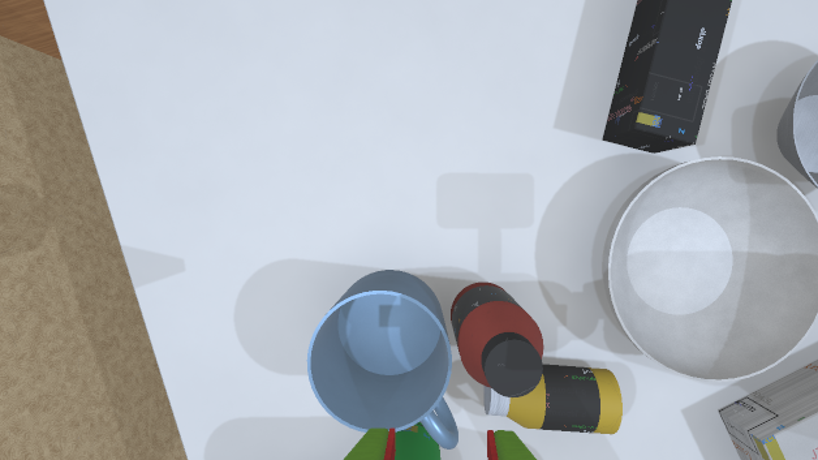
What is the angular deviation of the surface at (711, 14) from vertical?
~90 deg

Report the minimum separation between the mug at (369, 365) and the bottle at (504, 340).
~0.5 cm

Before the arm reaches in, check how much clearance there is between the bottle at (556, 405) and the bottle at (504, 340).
~1.0 cm

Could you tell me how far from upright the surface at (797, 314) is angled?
~13 deg

